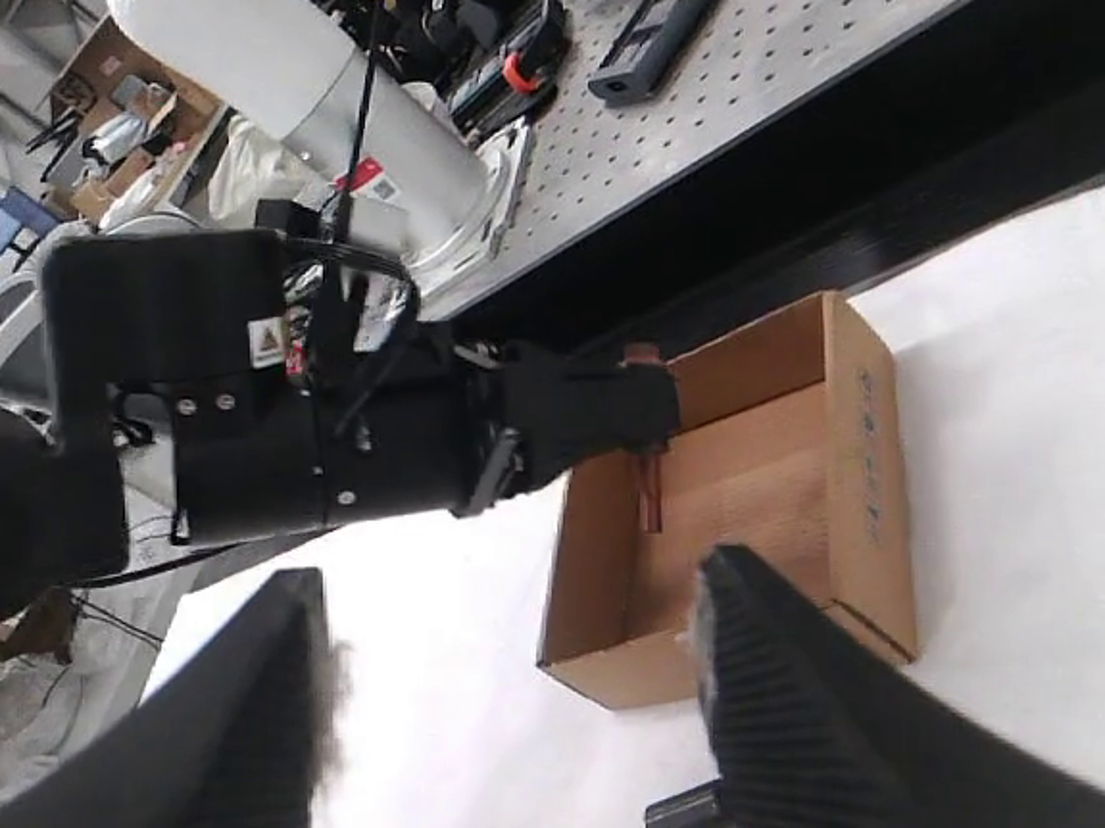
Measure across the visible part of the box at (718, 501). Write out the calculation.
Physical size ≈ 15.5 cm
Endpoints: (563, 516), (903, 484)
Apparent size = sqrt((903 - 563)^2 + (516 - 484)^2) = 342 px
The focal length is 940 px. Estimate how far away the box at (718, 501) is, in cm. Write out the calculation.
Distance from the camera = focal length * physical size / apparent size = 940 * 15.5 / 342 = 42.6 cm
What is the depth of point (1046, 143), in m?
0.438
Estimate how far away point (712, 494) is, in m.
0.462
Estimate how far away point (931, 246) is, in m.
0.454
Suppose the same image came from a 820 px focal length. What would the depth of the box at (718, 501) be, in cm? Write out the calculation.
Distance from the camera = focal length * physical size / apparent size = 820 * 15.5 / 342 = 37.2 cm
